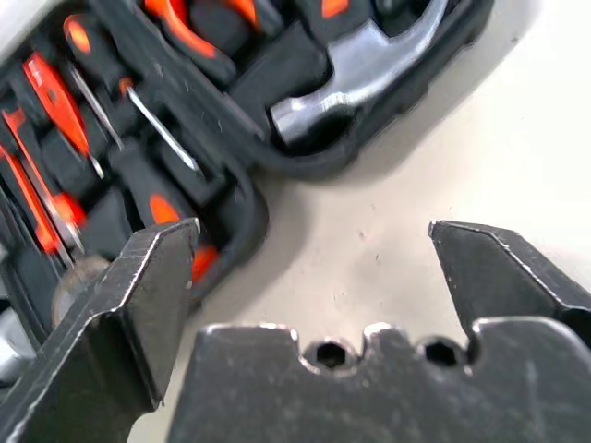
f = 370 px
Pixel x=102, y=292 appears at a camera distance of 63 mm.
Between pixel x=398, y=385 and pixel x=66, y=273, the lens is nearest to pixel x=398, y=385.
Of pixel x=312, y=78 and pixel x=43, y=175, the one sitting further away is pixel x=43, y=175.
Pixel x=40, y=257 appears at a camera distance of 215 mm.
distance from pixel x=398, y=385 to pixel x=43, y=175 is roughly 240 mm
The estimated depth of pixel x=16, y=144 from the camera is 231 mm.
